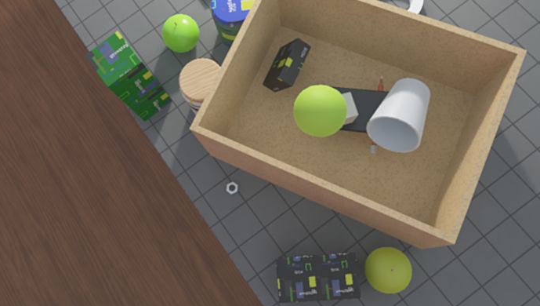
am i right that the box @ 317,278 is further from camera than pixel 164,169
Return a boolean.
False
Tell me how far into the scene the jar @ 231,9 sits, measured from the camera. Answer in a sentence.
The jar @ 231,9 appears at a camera distance of 79.6 cm.
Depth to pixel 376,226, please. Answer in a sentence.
From where the picture was taken, pixel 376,226 is about 75.8 cm away.
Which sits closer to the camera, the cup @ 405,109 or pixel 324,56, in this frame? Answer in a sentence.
Looking at the cup @ 405,109 and pixel 324,56, the camera sits closer to the cup @ 405,109.
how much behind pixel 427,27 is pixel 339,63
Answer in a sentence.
Pixel 339,63 is farther from the camera than pixel 427,27 by 16.5 cm.
